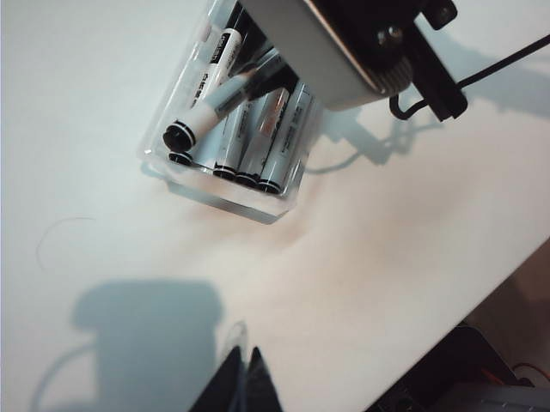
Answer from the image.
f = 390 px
Report the held marker at <211, 107>'s offset above or below the gripper's aim line in the end effector's frame. Answer in a sentence.
Answer: The up/down offset of the held marker at <211, 107> from the tool axis, in the gripper frame, is 2.6 centimetres up.
how far is the box at <258, 206> away from the gripper tips
Reply in plain English.
Answer: Straight-line range from the fingertips to the box at <258, 206>: 15.3 centimetres.
How far ahead of your fingertips is the held marker at <211, 107>, counting only the way the gripper faces? Answer in a sentence.
Answer: In the pointing direction, the distance still to close between the jaws and the held marker at <211, 107> is 13.8 centimetres.
Compared with the jaws, is the held marker at <211, 107> on the left or the right? Answer in a sentence.
Answer: To reach the held marker at <211, 107>, the hand has to go left.
